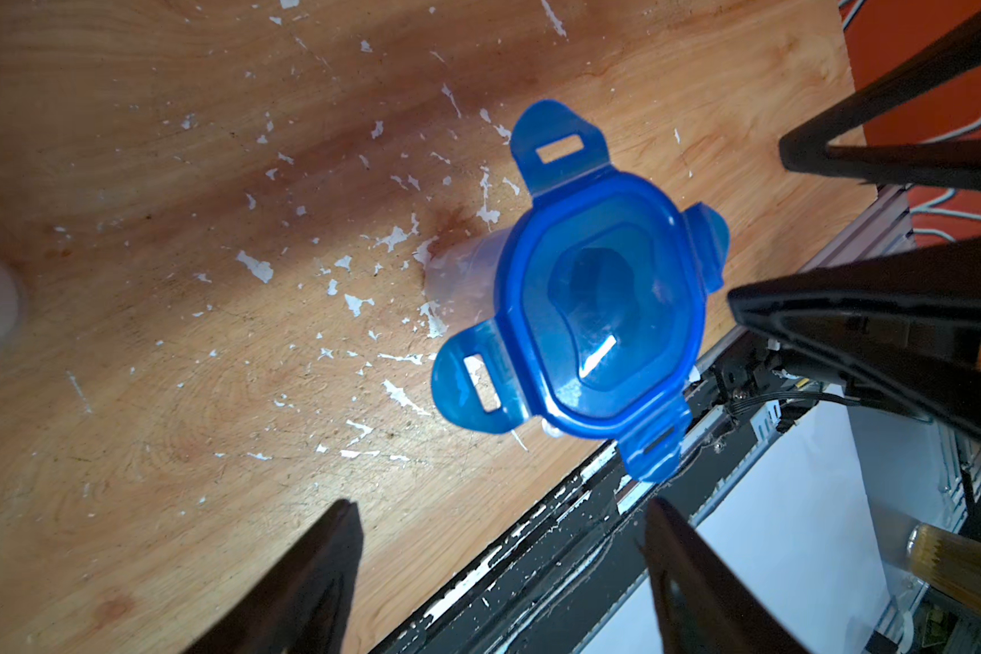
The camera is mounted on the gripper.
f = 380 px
### For alignment with the blue lid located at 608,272, would you move the gripper left or right? Tell me briefly.
Easy: right.

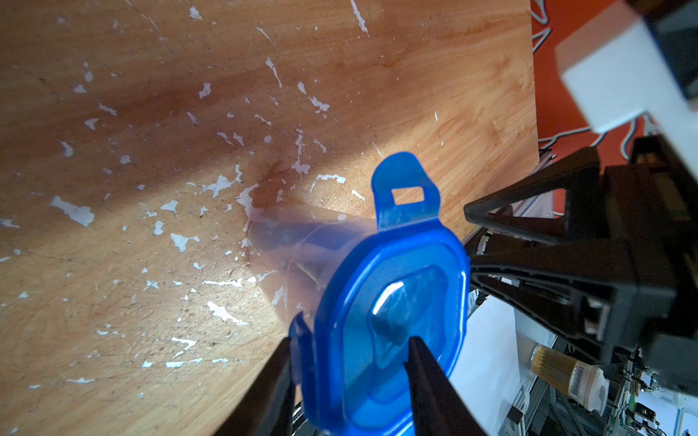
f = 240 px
### For alignment with the lid located at 398,285, would you move the gripper left or right? Tell me briefly.
Easy: right.

